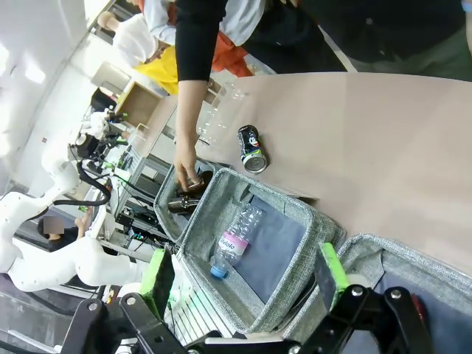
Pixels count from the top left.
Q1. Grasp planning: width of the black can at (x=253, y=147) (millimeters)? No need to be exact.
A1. About 51 millimeters.

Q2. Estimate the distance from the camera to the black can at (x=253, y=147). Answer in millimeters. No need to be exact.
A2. About 637 millimeters.

